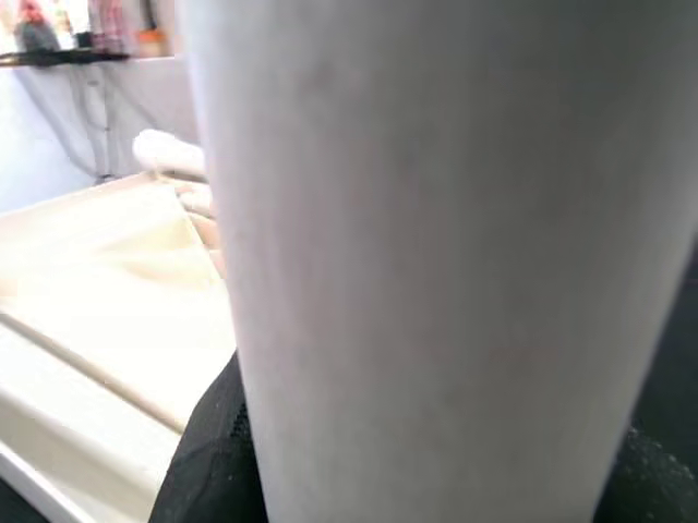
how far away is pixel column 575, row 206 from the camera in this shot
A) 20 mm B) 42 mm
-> B
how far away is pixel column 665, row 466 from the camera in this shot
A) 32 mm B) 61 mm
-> B
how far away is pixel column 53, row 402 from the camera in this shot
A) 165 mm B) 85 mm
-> A
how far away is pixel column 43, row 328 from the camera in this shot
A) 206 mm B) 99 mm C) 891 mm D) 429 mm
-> A
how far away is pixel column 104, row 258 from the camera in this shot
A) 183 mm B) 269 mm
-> B
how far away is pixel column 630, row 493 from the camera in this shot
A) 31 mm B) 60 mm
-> B
